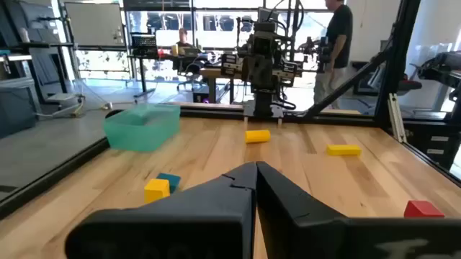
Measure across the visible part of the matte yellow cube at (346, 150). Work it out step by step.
Actual size ≈ 7.7 cm
Edge pixels: (327, 150), (361, 150)
Apparent size = 361 - 327 = 34 px
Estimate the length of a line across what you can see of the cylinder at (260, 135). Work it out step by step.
Actual size ≈ 6.5 cm
Edge pixels: (245, 137), (270, 135)
Apparent size = √((270 - 245)² + (137 - 135)²) = 25 px
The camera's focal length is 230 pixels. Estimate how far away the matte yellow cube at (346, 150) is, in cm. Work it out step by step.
Distance from the camera = focal length × actual size / apparent size = 230 × 7.7 / 34 = 52.1 cm
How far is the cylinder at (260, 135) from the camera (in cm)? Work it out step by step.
Distance from the camera = focal length × actual size / apparent size = 230 × 6.5 / 25 = 59.8 cm
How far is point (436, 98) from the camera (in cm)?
326.4
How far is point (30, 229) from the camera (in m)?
0.31
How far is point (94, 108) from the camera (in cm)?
380.7
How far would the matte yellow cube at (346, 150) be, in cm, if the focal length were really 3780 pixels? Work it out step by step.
Distance from the camera = focal length × actual size / apparent size = 3780 × 7.7 / 34 = 856.1 cm
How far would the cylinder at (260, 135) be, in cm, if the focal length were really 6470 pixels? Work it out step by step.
Distance from the camera = focal length × actual size / apparent size = 6470 × 6.5 / 25 = 1682.2 cm
